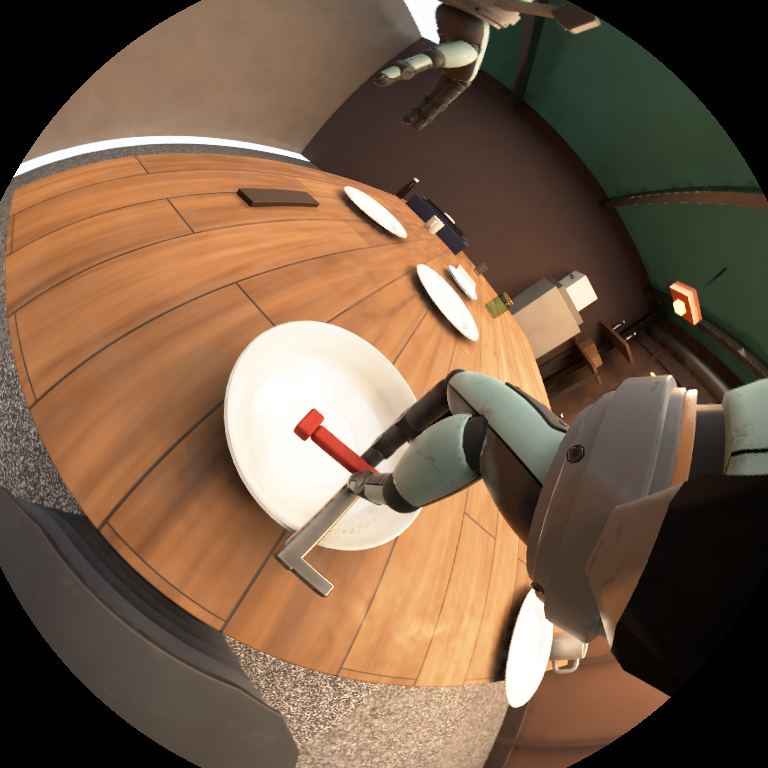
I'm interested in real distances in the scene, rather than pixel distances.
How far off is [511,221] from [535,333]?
1.728 meters

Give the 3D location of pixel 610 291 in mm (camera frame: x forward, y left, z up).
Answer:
(2796, -3660, 1495)

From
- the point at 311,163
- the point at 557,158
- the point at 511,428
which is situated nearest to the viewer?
the point at 511,428

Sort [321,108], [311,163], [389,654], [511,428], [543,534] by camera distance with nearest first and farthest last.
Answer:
[543,534] → [511,428] → [389,654] → [321,108] → [311,163]

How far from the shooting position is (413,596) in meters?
0.192

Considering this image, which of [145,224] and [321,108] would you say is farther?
[321,108]

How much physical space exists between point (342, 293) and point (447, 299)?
1.473ft

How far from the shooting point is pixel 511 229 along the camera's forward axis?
3003mm

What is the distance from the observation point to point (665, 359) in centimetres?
202.2

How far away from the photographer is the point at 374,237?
1.919 feet

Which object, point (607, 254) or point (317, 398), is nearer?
point (317, 398)

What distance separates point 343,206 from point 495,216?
3599 mm

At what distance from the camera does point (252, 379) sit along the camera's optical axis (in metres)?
0.172

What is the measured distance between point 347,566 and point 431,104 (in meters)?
0.432

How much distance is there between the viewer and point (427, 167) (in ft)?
9.406

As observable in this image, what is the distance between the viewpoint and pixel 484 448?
6.8 cm

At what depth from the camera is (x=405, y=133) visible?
2600mm

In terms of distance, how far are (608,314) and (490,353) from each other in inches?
164.71

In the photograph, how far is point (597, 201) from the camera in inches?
84.86

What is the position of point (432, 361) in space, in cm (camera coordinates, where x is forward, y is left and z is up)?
(44.8, -8.6, 4.0)

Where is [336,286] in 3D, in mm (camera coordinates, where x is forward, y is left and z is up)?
(355, 70, 144)

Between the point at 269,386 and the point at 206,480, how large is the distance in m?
0.089
